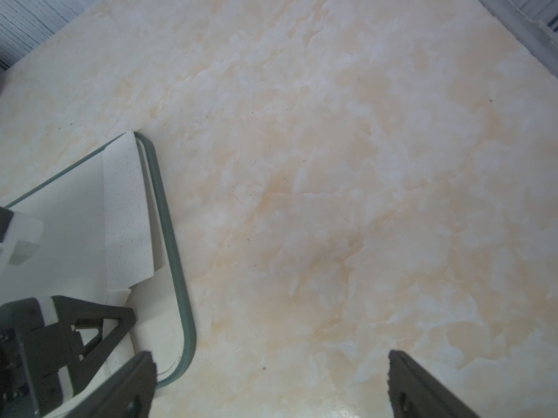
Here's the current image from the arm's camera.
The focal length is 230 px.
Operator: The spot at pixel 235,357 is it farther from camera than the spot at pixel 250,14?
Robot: Nope
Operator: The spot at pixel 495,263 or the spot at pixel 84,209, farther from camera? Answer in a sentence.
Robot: It would be the spot at pixel 84,209.
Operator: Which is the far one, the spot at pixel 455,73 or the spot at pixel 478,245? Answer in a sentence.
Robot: The spot at pixel 455,73 is the more distant one.
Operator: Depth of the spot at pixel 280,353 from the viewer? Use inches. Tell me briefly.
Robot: About 7.7 in from the camera.
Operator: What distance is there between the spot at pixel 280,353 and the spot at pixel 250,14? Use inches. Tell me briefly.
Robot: Looks like 14.1 in.
